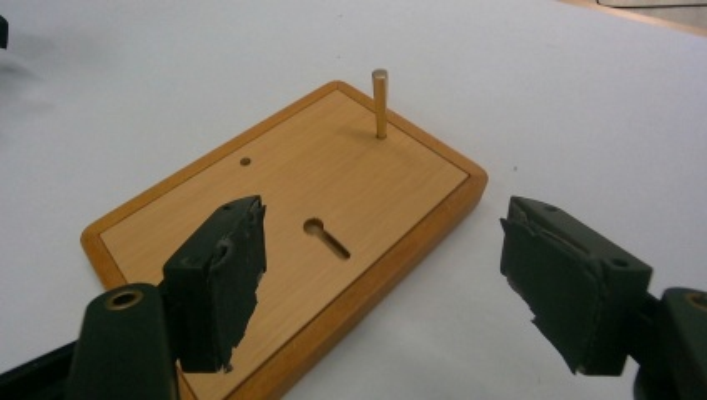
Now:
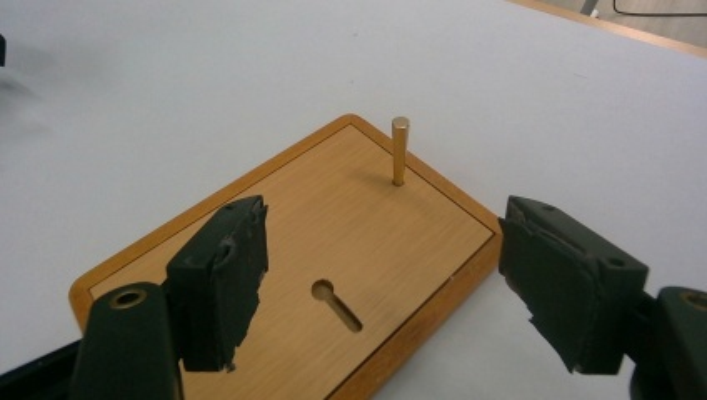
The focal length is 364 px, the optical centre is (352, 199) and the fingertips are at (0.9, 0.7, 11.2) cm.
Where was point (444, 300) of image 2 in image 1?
[424, 231]
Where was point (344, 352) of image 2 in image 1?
[333, 276]
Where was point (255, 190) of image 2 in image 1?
[250, 147]
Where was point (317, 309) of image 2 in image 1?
[309, 243]
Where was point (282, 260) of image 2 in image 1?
[276, 204]
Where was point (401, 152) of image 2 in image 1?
[382, 107]
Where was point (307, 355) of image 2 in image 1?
[299, 281]
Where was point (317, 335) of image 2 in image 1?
[309, 264]
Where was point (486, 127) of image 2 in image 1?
[463, 92]
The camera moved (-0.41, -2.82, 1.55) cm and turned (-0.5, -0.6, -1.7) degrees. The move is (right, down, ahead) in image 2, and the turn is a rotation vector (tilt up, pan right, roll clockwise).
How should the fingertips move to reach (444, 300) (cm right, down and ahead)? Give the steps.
Same point in image 1: (424, 231)
Lens distortion: small
Without the rotation = (424, 231) rotated by (0.5, 0.6, 1.7) degrees = (427, 230)
Shift in y = 230 - 300 = -70 px
Pixels from centre = 230 - 199 = 31 px
Depth = (focal length * move down - pixels from centre * move ahead) / shift = (364 * (-2.82) - 31 * 1.55) / (-70) = (-1026.48 - 48.05) / (-70) = -1074.53 / (-70) = 15.4 cm
Right of the camera = (x - centre x) * depth / focal length = (444 - 352) * 15.4 / 364 = 3.9 cm
Down from the camera = (y - centre y) * depth / focal length = (300 - 199) * 15.4 / 364 = 4.3 cm
Offset = (right, down, depth) - fingertips = (3.9, 4.3, 15.4) - (0.9, 0.7, 11.2) = (3.0, 3.6, 4.2) cm
Would the fingertips close on that exact spot? no
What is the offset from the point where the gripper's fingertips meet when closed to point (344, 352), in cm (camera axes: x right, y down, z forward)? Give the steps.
Same point in image 1: (333, 276)
Lens distortion: small
Without the rotation = (333, 276) rotated by (0.5, 0.6, 1.7) degrees = (335, 272)
Shift in y = 272 - 352 = -80 px
Pixels from centre = 272 - 199 = 73 px
Depth = (focal length * move down - pixels from centre * move ahead) / shift = (364 * (-2.82) - 73 * 1.55) / (-80) = (-1026.48 - 113.15) / (-80) = -1139.63 / (-80) = 14.2 cm
Right of the camera = (x - centre x) * depth / focal length = (344 - 352) * 14.2 / 364 = -0.3 cm
Down from the camera = (y - centre y) * depth / focal length = (352 - 199) * 14.2 / 364 = 6.0 cm
Offset = (right, down, depth) - fingertips = (-0.3, 6.0, 14.2) - (0.9, 0.7, 11.2) = (-1.2, 5.3, 3.0) cm
Would the fingertips close on that exact spot? no
